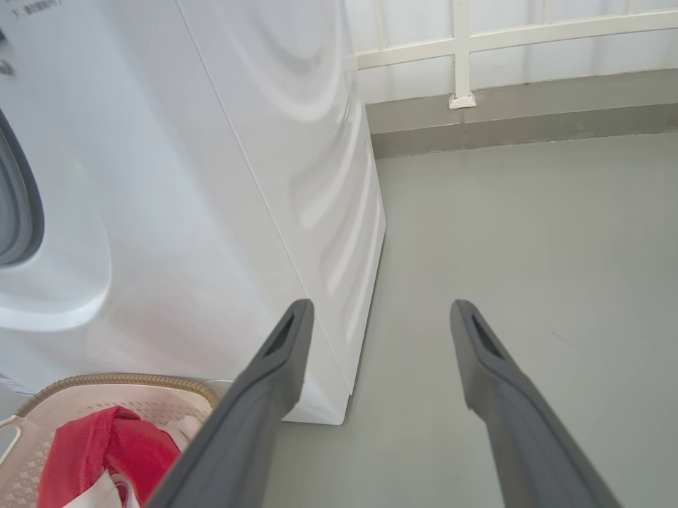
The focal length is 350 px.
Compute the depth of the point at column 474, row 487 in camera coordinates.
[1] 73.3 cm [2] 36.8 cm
2
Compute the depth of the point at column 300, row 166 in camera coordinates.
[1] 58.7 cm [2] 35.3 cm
2
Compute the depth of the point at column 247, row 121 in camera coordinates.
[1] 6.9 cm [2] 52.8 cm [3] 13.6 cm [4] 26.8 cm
4
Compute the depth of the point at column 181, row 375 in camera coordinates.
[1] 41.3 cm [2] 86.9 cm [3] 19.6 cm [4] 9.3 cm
1
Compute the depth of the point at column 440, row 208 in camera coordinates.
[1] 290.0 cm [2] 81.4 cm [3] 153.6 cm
2
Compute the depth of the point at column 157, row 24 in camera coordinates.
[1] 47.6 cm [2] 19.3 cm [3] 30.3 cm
2
